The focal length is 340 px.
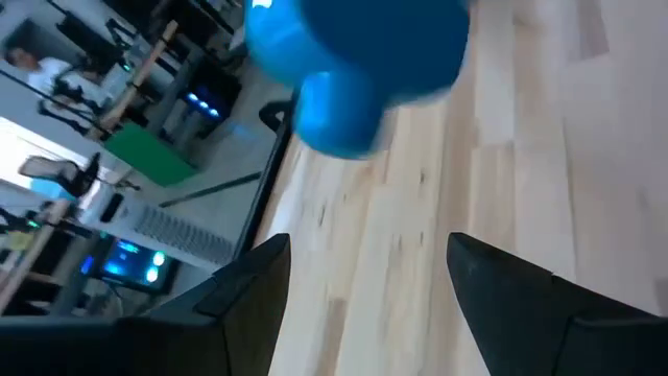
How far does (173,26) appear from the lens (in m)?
3.285

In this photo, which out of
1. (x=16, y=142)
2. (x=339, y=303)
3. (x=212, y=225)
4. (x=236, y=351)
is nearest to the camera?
(x=236, y=351)

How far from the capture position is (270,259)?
0.084 metres

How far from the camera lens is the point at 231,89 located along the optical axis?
359.3 centimetres

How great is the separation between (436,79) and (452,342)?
260 millimetres

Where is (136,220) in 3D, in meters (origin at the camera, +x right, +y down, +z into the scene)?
(-0.784, 0.116, 1.311)

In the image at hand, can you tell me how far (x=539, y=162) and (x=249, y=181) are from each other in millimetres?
2384

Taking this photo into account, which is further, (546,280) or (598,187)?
(598,187)

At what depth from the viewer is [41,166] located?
343.6cm

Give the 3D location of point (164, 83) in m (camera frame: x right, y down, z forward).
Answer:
(-1.897, -1.187, 3.691)

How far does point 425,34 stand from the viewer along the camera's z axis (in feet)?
0.329

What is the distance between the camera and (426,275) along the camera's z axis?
0.339 meters

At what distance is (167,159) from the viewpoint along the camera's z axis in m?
3.287

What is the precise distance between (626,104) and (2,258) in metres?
3.294

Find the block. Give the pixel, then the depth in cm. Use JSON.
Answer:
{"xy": [360, 63], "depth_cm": 9.6}

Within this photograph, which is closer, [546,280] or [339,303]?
[546,280]

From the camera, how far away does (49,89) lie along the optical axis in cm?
328.0

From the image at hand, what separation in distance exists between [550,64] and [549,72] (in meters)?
0.012
